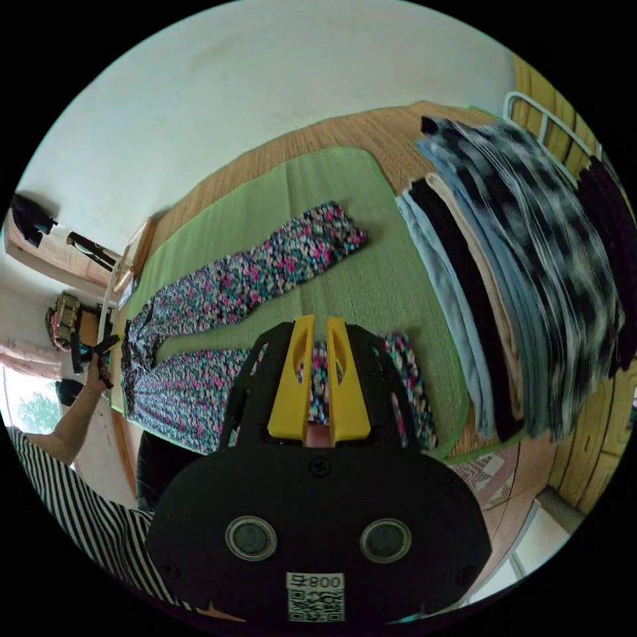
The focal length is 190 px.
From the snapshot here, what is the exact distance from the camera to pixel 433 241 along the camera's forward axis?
20.1cm

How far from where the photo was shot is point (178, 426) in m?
0.303

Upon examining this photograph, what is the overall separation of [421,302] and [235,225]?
1.317 feet

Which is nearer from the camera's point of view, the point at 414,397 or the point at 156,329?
the point at 414,397

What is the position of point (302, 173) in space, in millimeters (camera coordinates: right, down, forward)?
(-37, -335, 329)

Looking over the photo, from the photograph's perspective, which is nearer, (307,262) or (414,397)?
(414,397)

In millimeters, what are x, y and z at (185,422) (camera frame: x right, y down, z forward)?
(-280, 200, 300)

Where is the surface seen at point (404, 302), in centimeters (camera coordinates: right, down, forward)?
(10.4, -3.0, 21.6)

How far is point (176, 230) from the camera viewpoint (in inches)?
19.23

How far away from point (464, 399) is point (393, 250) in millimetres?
209

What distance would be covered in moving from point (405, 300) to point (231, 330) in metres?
0.274

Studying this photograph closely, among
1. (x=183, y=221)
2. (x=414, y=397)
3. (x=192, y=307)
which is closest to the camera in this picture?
(x=414, y=397)

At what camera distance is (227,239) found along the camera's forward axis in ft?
1.185

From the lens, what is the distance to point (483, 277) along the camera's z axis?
0.468 ft

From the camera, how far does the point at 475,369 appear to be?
16.2 centimetres

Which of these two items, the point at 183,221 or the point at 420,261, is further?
the point at 183,221

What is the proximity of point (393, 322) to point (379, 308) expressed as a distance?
26 millimetres

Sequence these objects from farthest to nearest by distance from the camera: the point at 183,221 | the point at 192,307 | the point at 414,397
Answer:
the point at 183,221, the point at 192,307, the point at 414,397

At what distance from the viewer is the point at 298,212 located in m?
0.304

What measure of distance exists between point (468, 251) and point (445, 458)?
23.2cm

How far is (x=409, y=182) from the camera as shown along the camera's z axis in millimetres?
249

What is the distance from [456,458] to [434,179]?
325mm

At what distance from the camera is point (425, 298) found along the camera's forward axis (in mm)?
208
